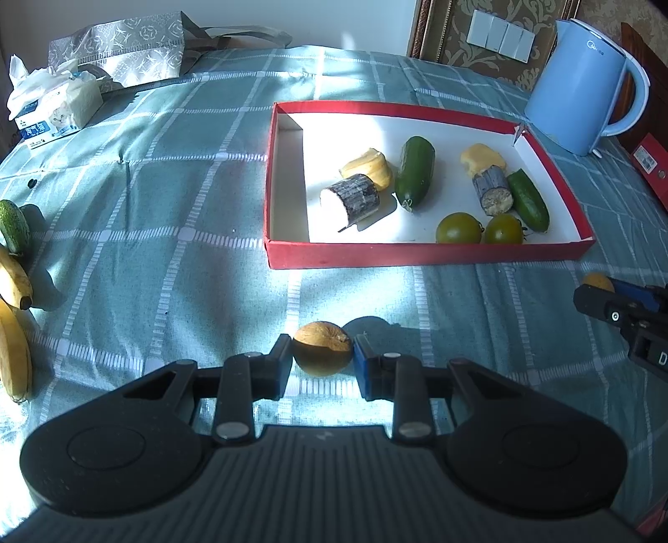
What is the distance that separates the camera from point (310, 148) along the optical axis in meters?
0.294

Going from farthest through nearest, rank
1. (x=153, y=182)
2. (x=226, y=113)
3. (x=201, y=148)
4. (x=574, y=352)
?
(x=226, y=113), (x=201, y=148), (x=153, y=182), (x=574, y=352)

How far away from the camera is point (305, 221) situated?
0.798 ft

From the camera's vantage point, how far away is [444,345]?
19.6 cm

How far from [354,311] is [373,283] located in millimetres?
26

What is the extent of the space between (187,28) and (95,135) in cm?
22.5

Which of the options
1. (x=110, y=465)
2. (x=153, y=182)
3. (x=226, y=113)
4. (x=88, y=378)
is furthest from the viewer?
(x=226, y=113)

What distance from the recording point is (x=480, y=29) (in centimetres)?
47.2

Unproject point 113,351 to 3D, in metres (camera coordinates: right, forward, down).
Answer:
(-0.145, 0.173, 0.060)

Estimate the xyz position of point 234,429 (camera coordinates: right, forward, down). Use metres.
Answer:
(-0.020, 0.060, 0.036)

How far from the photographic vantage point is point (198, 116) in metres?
0.331

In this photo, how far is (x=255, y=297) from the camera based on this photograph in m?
0.207

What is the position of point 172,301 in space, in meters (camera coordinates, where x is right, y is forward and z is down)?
(-0.103, 0.194, 0.025)

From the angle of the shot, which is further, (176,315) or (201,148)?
(201,148)

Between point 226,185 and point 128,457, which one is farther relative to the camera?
point 226,185

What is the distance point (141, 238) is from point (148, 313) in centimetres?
7.1

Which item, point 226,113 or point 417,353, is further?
point 226,113

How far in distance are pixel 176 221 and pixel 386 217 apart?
17.3 centimetres

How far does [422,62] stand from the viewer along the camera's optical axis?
509 millimetres

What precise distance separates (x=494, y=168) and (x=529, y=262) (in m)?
0.093

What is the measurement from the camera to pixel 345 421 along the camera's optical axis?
0.165m

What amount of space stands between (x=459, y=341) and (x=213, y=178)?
9.63 inches

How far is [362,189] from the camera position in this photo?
8.69 inches
